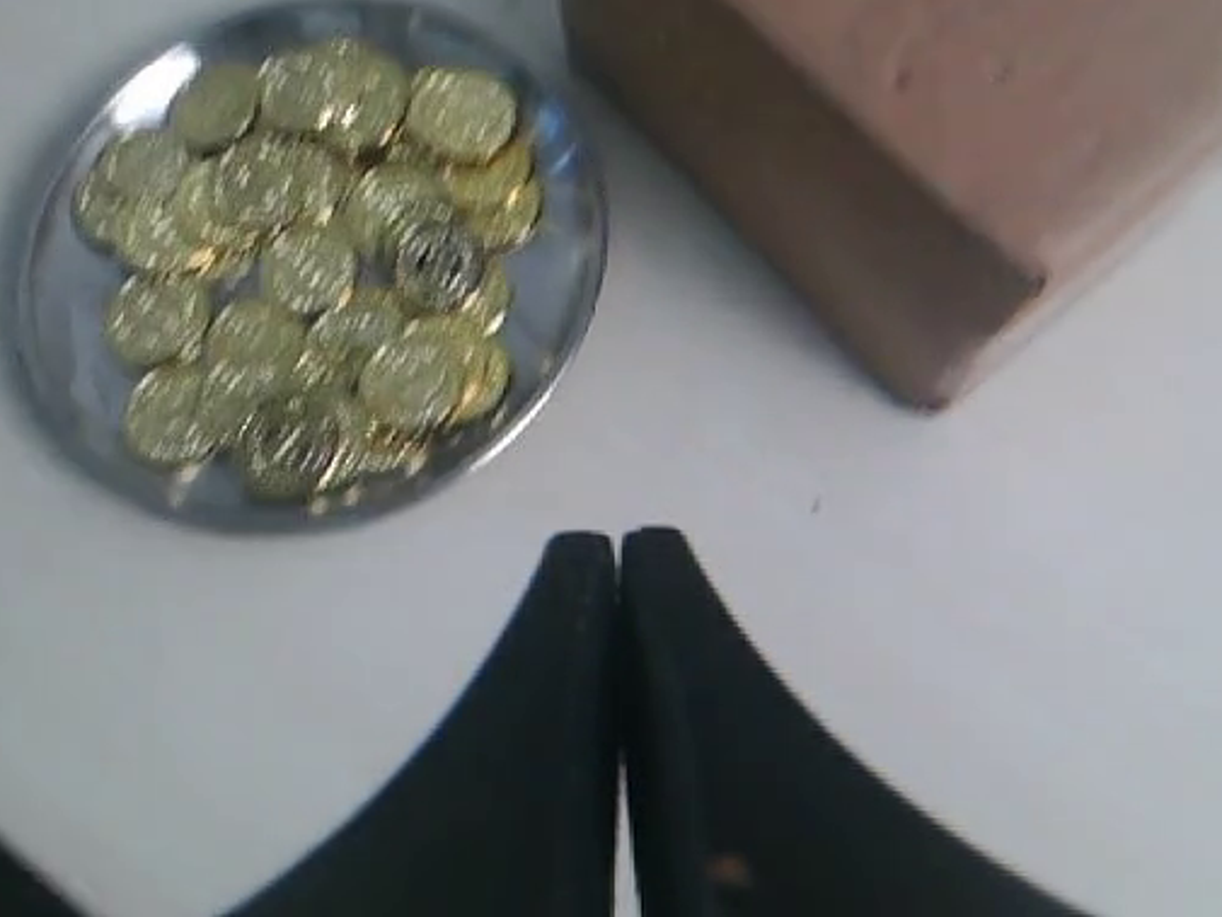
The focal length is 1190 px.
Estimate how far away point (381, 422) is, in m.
0.39
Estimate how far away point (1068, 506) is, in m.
0.38
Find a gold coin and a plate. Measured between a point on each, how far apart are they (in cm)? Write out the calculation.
Gold coin: pixel (460, 117), depth ≈ 43.1 cm
Plate: pixel (78, 385), depth ≈ 39.8 cm
Gap in the image plane ≈ 15.5 cm
Depth gap = 43.1 − 39.8 = 3.3 cm
Straight-line distance = √(gap in the image plane² + depth gap²) = √(15.5² + 3.3²) = 15.8 cm
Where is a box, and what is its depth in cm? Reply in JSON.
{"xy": [927, 15], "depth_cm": 33.4}
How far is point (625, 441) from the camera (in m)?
0.39
